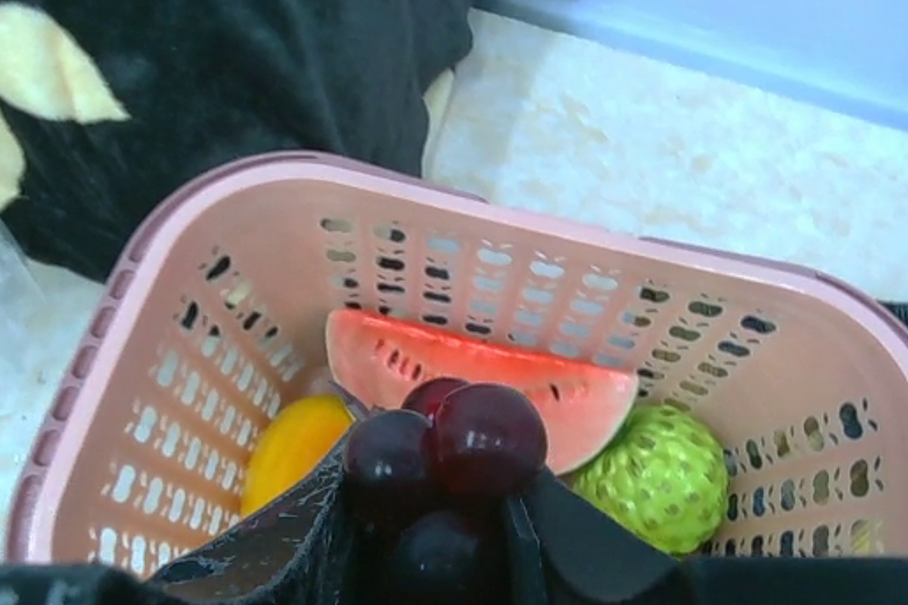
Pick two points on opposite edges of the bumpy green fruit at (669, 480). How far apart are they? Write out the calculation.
Actual size ≈ 6.1 cm
Endpoints: (614, 440), (721, 517)
Size in pixels = √((721 − 614)² + (517 − 440)²) = 132 px
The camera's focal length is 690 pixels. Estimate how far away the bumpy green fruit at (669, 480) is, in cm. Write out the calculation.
Depth = focal length × actual size / size in pixels = 690 × 6.1 / 132 = 31.9 cm
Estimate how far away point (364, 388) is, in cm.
33.7
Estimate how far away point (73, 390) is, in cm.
22.3
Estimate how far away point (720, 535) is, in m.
0.34
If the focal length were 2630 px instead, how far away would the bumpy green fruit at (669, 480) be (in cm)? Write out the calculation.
Depth = focal length × actual size / size in pixels = 2630 × 6.1 / 132 = 121.5 cm
